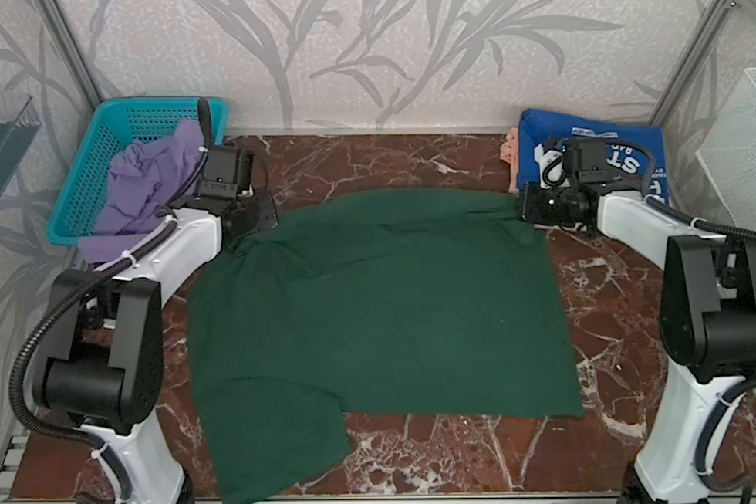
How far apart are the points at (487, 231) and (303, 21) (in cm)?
52.8
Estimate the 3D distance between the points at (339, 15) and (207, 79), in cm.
31.1
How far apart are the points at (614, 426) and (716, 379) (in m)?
0.338
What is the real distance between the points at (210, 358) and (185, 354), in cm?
4.4
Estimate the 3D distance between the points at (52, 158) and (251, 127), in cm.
40.0
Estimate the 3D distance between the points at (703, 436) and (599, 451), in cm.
27.1
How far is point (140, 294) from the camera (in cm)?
49.6
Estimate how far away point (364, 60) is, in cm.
115.0
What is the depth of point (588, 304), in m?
0.979
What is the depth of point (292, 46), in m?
1.126
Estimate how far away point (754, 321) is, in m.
0.540
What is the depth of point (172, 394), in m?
0.883
